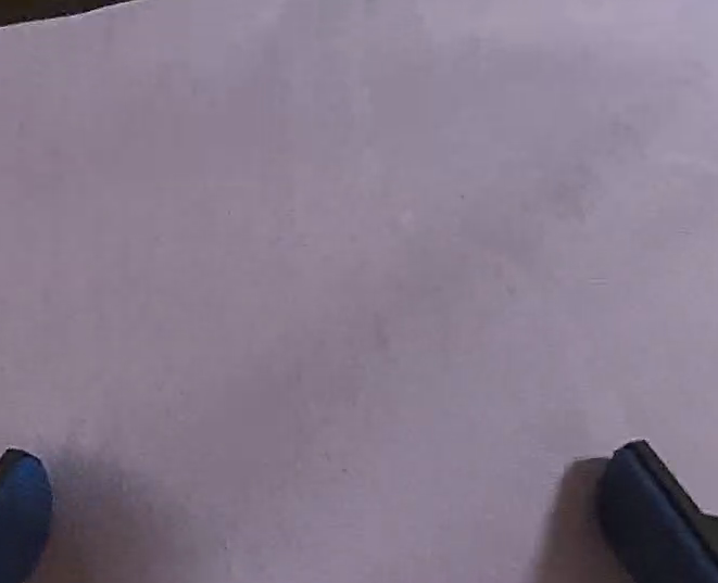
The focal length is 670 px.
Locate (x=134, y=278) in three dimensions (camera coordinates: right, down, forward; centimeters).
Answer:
(-4.7, -0.3, 13.5)

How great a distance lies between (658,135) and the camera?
16.4cm

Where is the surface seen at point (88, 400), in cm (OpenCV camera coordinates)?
(-5.1, 2.1, 12.0)

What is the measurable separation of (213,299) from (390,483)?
5.1cm

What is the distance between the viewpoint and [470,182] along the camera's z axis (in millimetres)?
151

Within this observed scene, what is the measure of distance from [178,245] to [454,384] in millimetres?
64

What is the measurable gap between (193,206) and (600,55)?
4.90 inches

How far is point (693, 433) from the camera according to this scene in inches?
4.66

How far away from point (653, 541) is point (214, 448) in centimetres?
7.6

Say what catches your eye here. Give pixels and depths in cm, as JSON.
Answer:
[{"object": "pants", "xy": [330, 229], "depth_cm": 14.3}]

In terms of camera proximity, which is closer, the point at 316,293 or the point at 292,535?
the point at 292,535

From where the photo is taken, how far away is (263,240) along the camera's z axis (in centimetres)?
14.1

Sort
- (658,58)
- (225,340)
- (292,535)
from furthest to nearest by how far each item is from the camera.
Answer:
(658,58) → (225,340) → (292,535)

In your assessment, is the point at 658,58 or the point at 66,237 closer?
the point at 66,237

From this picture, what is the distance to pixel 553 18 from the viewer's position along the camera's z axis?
19.0 centimetres

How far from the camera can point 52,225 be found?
0.470 ft

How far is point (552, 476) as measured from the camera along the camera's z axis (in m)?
0.114

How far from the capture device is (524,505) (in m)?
0.111
